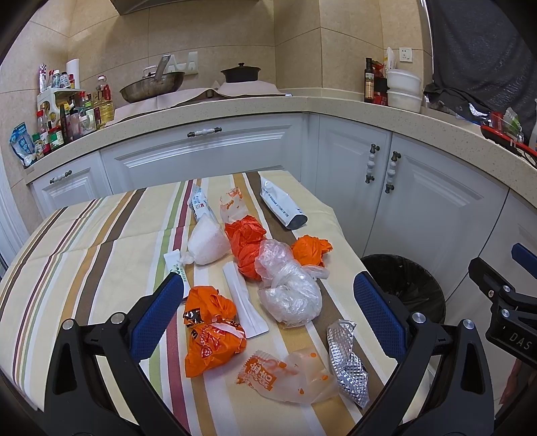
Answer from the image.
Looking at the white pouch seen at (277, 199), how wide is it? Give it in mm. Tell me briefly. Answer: My estimate is 37 mm.
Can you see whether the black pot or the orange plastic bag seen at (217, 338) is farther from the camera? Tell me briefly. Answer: The black pot is further away.
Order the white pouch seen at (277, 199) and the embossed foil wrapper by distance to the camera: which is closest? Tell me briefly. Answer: The embossed foil wrapper is closer.
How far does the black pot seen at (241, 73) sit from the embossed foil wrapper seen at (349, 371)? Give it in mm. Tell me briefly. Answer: I get 1031 mm.
